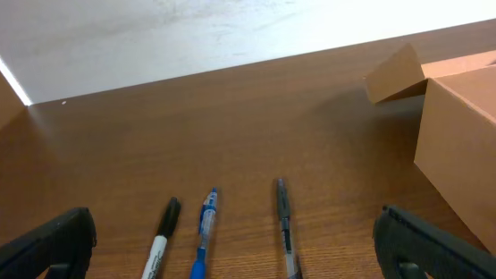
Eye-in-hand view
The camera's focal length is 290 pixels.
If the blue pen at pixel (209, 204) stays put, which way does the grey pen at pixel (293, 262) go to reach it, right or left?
left
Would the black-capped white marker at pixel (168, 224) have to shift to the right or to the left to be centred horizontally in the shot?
right
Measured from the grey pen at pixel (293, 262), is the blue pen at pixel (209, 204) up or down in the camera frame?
up
